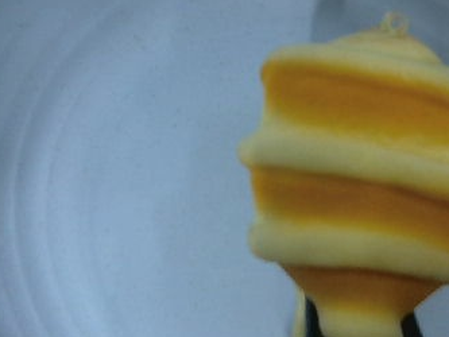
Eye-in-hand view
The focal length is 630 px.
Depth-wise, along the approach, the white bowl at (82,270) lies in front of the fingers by 1.3 in.
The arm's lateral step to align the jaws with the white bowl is 3.2 in to the left.
